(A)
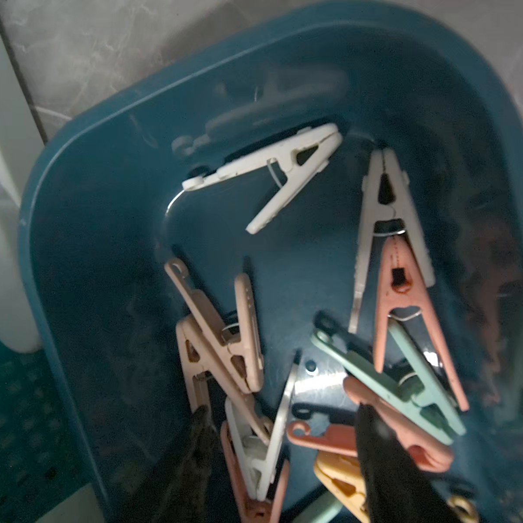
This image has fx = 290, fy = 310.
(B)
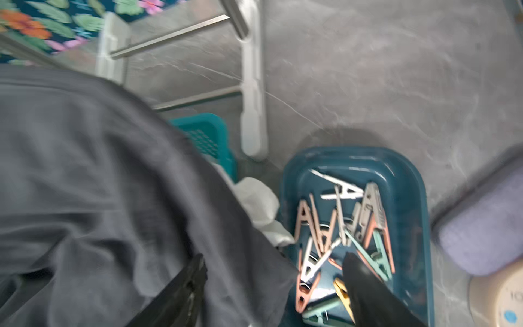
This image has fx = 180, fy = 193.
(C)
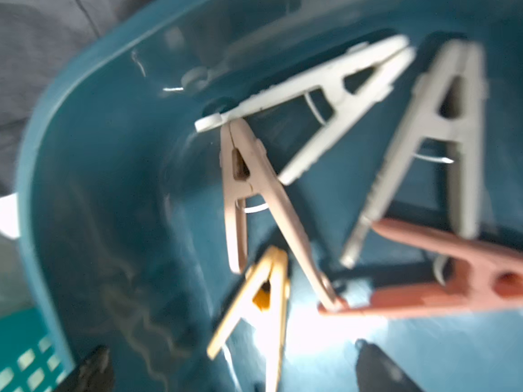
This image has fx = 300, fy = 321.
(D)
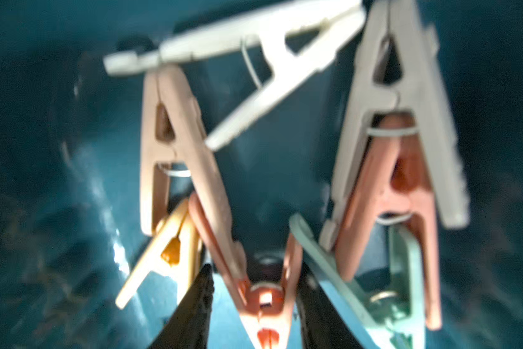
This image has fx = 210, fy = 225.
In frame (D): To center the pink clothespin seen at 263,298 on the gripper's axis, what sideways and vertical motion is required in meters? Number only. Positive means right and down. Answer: 0.006, 0.004
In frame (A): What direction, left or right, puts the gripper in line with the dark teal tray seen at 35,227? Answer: left
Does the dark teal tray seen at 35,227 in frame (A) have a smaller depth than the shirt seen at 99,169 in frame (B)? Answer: yes
